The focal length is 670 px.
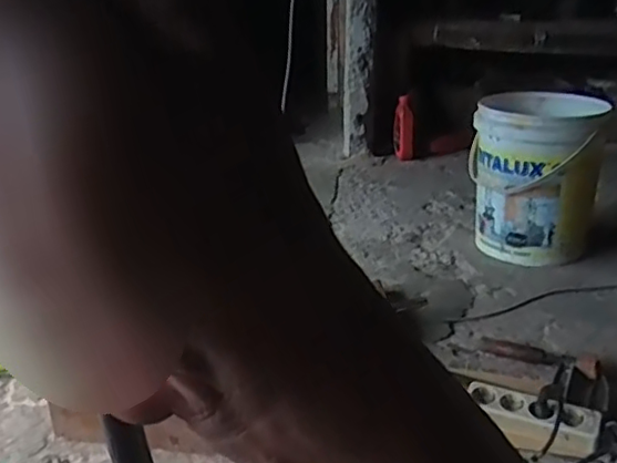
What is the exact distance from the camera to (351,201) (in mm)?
2030

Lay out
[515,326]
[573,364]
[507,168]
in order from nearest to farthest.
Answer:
[573,364], [515,326], [507,168]

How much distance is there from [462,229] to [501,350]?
608 mm

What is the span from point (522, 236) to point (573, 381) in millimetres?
498

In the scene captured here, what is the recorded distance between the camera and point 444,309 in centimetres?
139.1

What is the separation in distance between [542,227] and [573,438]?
0.664 meters

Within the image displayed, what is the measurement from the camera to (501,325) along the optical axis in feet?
4.405

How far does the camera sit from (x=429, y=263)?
64.22 inches

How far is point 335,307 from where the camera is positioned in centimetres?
14.4

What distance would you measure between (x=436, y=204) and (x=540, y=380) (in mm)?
933

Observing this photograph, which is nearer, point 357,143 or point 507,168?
point 507,168

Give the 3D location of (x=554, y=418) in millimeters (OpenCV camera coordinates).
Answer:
(361, 274, 980)

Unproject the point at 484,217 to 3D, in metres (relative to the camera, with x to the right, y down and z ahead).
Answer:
(0.430, -0.034, 1.627)

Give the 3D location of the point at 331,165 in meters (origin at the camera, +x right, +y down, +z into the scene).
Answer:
(0.084, -0.233, 2.366)

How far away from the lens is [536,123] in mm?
1456

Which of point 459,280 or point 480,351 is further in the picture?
point 459,280

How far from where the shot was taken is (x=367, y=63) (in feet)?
7.427

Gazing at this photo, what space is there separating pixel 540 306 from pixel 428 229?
1.549ft

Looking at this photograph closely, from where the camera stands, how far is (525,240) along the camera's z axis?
1578 millimetres

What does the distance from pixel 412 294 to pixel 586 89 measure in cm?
140.9

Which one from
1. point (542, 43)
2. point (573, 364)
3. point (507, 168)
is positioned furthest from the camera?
point (542, 43)

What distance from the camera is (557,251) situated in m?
1.582

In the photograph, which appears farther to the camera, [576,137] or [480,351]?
[576,137]
